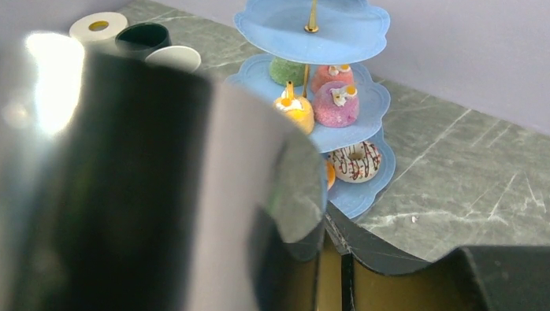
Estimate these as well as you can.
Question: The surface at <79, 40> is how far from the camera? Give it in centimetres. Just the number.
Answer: 70.5

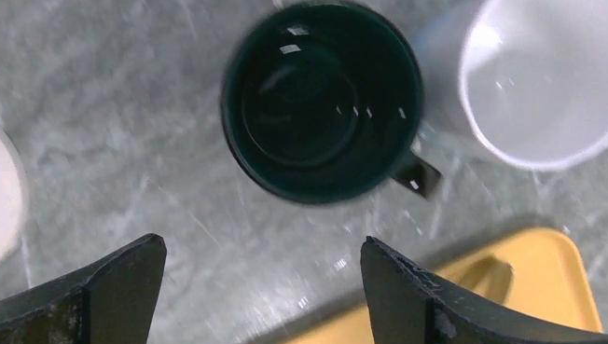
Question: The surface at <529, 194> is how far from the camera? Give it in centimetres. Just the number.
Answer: 29.2

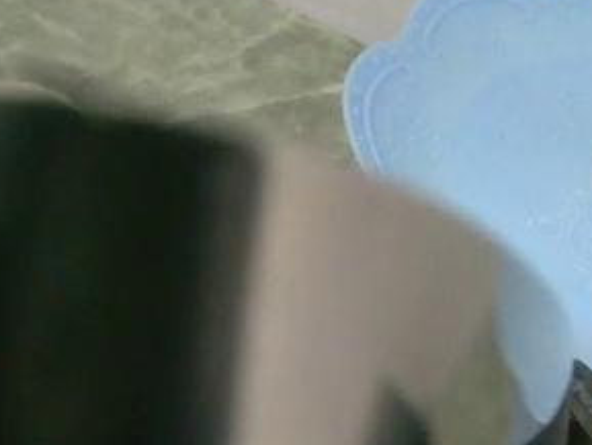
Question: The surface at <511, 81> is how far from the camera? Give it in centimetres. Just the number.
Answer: 24.2

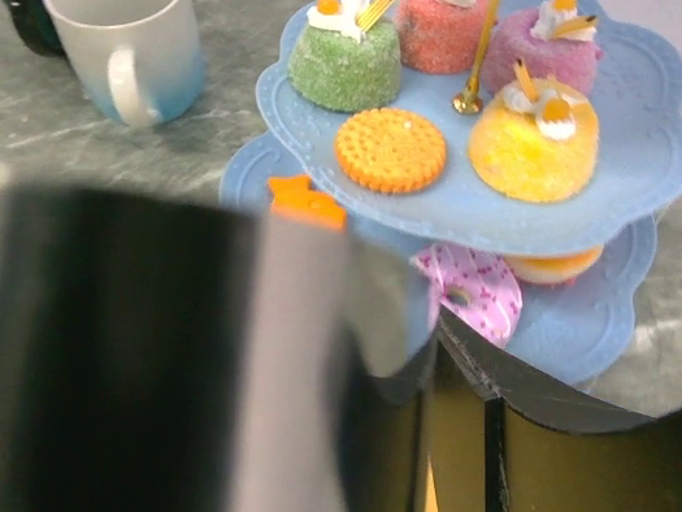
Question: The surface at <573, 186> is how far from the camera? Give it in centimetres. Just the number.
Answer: 23.7

